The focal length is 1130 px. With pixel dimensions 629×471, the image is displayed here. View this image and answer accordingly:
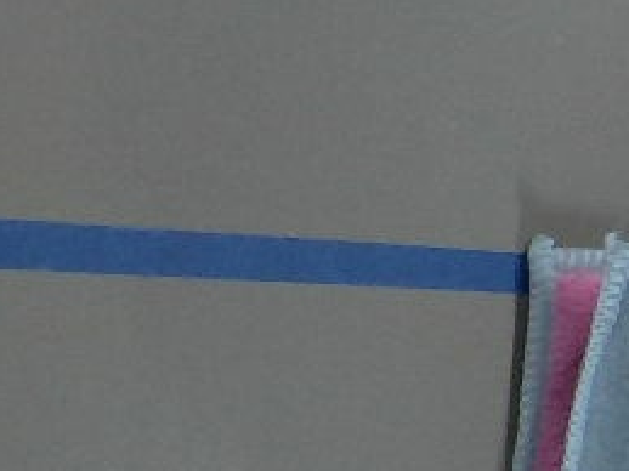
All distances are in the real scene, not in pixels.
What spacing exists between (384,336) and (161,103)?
7.8 centimetres

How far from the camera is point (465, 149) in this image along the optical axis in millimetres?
279

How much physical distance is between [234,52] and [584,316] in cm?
11.5

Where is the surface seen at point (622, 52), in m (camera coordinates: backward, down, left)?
(-0.304, -0.048, -0.080)

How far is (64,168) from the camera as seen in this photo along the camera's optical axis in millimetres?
228

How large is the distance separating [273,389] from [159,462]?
0.031 m

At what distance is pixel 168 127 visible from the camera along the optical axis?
24.0 centimetres

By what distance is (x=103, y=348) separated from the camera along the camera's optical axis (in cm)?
23.4

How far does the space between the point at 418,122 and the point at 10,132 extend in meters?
0.100

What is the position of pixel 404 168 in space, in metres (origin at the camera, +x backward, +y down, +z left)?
(-0.271, -0.016, -0.021)

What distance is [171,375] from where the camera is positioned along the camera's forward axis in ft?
0.797

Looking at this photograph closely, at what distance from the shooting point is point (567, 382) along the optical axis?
293mm

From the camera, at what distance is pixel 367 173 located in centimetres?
26.6

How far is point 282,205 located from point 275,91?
2.6cm

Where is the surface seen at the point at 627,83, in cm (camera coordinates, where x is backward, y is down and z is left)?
(-30.5, -4.0, -8.1)

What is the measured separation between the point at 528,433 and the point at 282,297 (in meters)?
0.077

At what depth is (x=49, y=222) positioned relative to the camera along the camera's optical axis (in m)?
0.227

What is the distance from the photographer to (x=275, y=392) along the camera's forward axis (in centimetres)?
25.6
